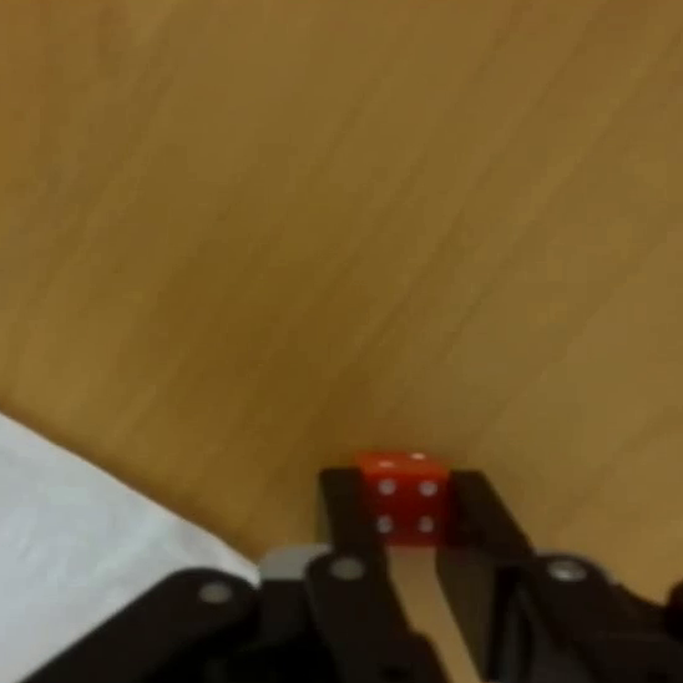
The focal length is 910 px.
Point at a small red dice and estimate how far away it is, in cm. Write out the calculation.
Pixel: (409, 505)
Opposite edges: (403, 453), (406, 546)
Apparent span = √((406 − 403)² + (546 − 453)²) = 93 px
Actual span ≈ 1.7 cm
Distance = focal length × actual span / apparent span = 910 × 1.7 / 93 = 16.6 cm
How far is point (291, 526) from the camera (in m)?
0.181
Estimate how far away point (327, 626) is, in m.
0.109
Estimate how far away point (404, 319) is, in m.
0.173
